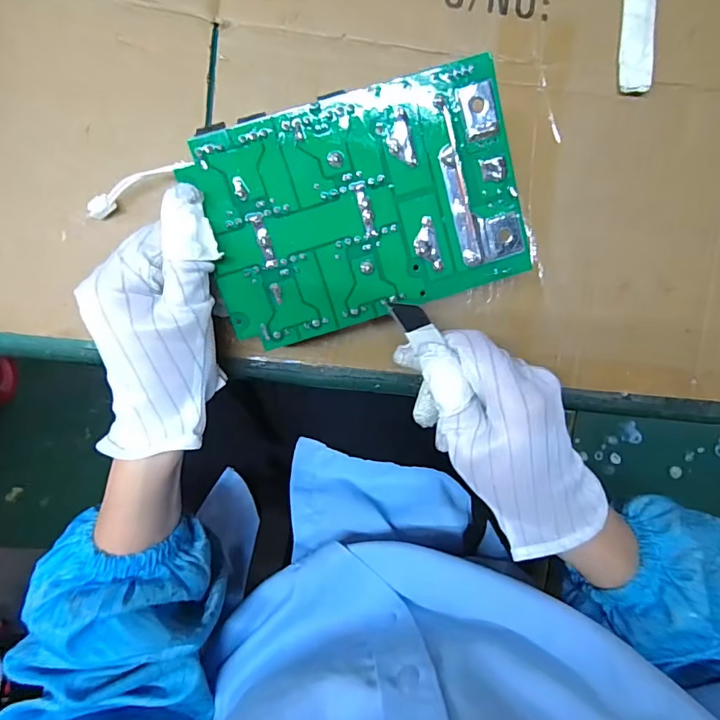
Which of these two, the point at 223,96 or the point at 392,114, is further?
the point at 223,96

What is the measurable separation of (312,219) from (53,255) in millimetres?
167

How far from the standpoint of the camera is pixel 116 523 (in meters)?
0.276

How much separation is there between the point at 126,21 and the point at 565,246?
0.981 ft

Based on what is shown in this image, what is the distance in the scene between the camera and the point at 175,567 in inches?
11.71

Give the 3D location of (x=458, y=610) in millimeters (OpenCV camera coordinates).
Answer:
(61, 151, 300)

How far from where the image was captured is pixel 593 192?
11.78 inches

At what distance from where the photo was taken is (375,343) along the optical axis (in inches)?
12.14

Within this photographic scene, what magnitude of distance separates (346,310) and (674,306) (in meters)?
0.222

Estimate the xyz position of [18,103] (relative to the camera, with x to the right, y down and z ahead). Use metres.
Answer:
(-0.200, -0.152, 0.281)

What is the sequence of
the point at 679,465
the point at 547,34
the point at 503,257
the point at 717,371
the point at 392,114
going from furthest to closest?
1. the point at 679,465
2. the point at 717,371
3. the point at 547,34
4. the point at 503,257
5. the point at 392,114

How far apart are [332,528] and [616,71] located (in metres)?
0.375

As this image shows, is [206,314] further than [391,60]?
No

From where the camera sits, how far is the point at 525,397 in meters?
0.238

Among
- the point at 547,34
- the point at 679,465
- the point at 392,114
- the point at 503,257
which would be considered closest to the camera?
the point at 392,114

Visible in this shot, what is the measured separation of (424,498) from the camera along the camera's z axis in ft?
1.367

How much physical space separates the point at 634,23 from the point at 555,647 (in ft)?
1.188

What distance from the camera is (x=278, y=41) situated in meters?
0.282

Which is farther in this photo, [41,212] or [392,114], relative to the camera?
[41,212]

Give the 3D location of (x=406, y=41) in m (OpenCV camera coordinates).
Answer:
(0.029, -0.197, 0.283)

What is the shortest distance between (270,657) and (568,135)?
0.390 metres

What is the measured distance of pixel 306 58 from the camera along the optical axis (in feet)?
0.935

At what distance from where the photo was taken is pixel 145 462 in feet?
0.856
